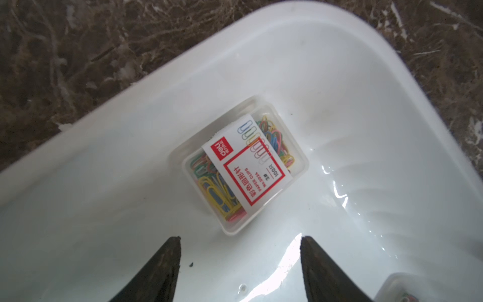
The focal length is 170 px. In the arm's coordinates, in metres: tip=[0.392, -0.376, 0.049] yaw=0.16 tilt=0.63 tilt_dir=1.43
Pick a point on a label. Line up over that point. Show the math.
Label: pixel (253, 172)
Spot straight below the gripper: (233, 233)
Offset right in the picture ≈ 0.009 m
Offset up in the picture ≈ 0.039 m
Picture right, in the arm's axes = (cos(yaw), sin(yaw)) = (cos(0.16), sin(0.16)) = (0.987, 0.159)
Picture up, in the arm's axes = (-sin(yaw), cos(yaw)) = (-0.159, 0.987)
Move = offset right · picture right + offset up · picture up = 0.009 · (0.987, 0.159) + 0.039 · (-0.159, 0.987) = (0.003, 0.040) m
New position = tip + move = (0.392, -0.376) + (0.003, 0.040) = (0.395, -0.336) m
Length of the move = √(0.003² + 0.040²) = 0.040 m
Lined up already (within 0.02 m)? 0.040 ≥ 0.02, so no
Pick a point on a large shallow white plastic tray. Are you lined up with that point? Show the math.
Large shallow white plastic tray: pixel (98, 197)
Spot straight below the gripper: (233, 233)
Offset right in the picture ≈ -0.084 m
Offset up in the picture ≈ 0.026 m
Picture right, in the arm's axes = (cos(yaw), sin(yaw)) = (cos(0.16), sin(0.16)) = (0.987, 0.159)
Picture up, in the arm's axes = (-sin(yaw), cos(yaw)) = (-0.159, 0.987)
Move = offset right · picture right + offset up · picture up = -0.084 · (0.987, 0.159) + 0.026 · (-0.159, 0.987) = (-0.087, 0.012) m
New position = tip + move = (0.392, -0.376) + (-0.087, 0.012) = (0.305, -0.364) m
Length of the move = √((-0.087)² + 0.012²) = 0.088 m
Lined up (within 0.02 m)? 0.088 ≥ 0.02, so no
